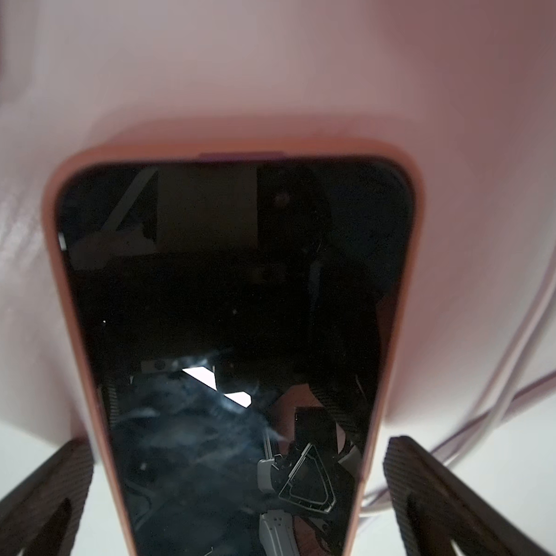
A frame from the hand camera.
lateral/vertical alignment correction for the phone at column 236, row 289
=> left 0.1 cm and up 5.1 cm
Looking at this photo, what's the depth of the phone at column 236, row 289?
=> 7.5 cm
